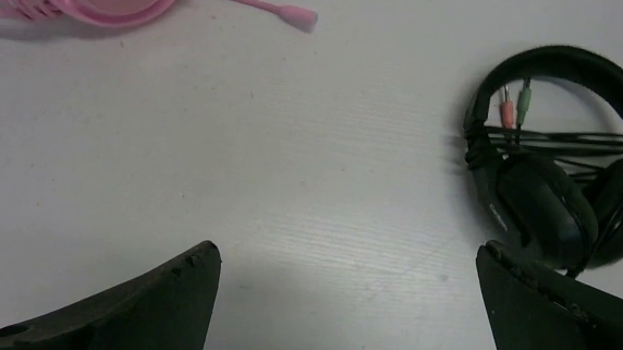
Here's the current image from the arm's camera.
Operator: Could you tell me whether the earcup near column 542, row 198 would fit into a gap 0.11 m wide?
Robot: Yes.
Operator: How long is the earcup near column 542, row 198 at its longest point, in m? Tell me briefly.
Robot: It's about 0.083 m long.
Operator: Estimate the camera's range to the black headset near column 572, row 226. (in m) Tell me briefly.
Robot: Looks like 0.287 m.
